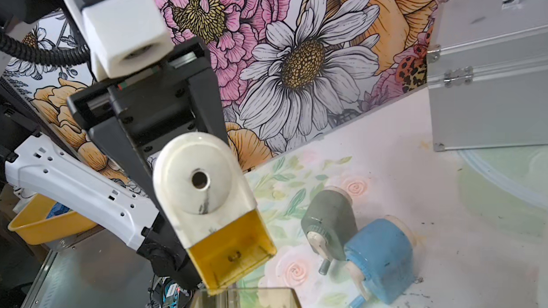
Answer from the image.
**Question:** Judging by the image, how wide do you think the yellow sharpener seen at (x=206, y=200) is? Reply in plain English.
**Answer:** Somewhere near 4.6 cm.

**Question:** What is the length of the yellow sharpener seen at (x=206, y=200) at its widest or tallest, whichever is longer? Reply in plain English.
**Answer:** Around 8.4 cm long.

**Question:** Camera-to-yellow sharpener seen at (x=206, y=200) range? Reply in plain English.
**Answer:** Looks like 16.0 cm.

